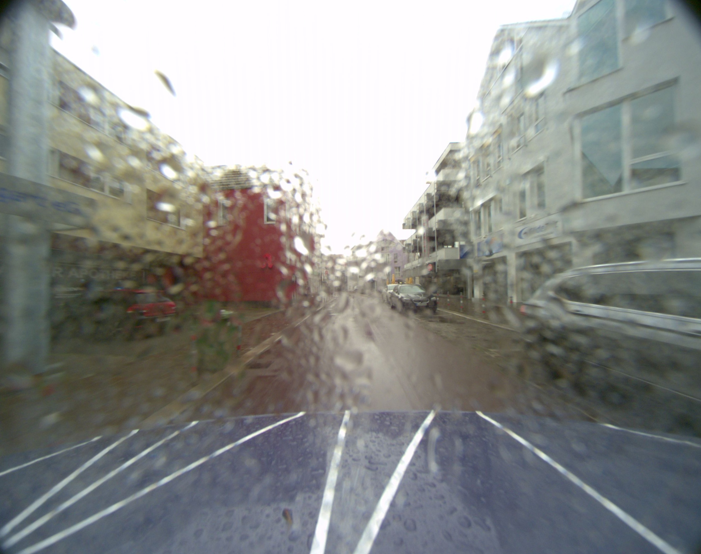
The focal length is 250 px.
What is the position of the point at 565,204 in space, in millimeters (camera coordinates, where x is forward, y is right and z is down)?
(10136, 8450, -2826)

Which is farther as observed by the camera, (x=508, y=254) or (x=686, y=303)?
(x=508, y=254)

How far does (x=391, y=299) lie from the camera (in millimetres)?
16460

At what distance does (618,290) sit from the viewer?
2772 millimetres

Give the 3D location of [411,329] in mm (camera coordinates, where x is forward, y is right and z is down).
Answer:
(8702, 2076, 1817)

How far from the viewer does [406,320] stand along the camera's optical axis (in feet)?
35.6

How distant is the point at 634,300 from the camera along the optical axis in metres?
3.79

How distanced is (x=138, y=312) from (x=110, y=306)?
0.75 metres

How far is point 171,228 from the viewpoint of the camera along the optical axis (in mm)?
15210

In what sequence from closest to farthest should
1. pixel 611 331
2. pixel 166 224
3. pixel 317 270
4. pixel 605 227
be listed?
1. pixel 611 331
2. pixel 605 227
3. pixel 166 224
4. pixel 317 270

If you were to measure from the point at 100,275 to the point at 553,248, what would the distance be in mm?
19800

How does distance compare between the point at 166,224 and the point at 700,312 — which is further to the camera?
the point at 166,224

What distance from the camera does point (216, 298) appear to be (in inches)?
698

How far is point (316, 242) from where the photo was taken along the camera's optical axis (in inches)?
1164

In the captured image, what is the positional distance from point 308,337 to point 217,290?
12433 millimetres

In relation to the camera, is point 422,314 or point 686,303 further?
point 422,314

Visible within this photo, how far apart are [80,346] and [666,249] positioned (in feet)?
64.3

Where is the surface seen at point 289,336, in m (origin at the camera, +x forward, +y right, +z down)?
(8.59, -2.06, 2.01)

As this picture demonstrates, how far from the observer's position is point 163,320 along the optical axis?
8.09 meters

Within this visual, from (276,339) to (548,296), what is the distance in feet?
22.5

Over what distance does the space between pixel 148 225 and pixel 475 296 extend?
67.2ft

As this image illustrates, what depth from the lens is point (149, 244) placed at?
13.7m

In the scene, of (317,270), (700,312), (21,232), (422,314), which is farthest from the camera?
(317,270)
